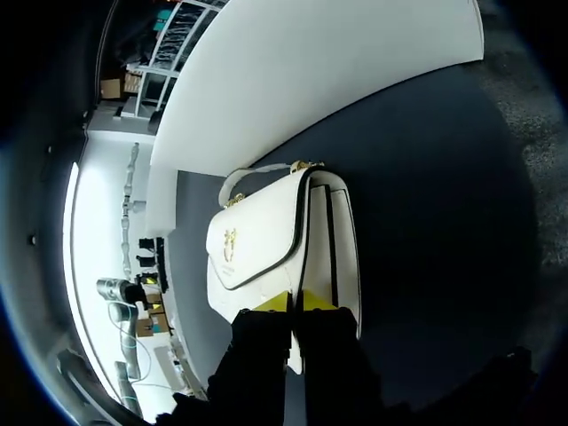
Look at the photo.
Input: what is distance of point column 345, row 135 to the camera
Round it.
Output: About 6 in
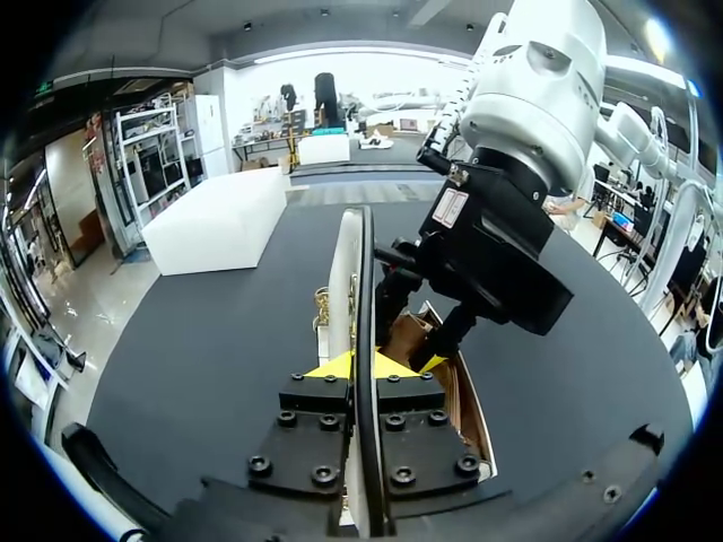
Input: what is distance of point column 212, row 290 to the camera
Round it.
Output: About 18 in
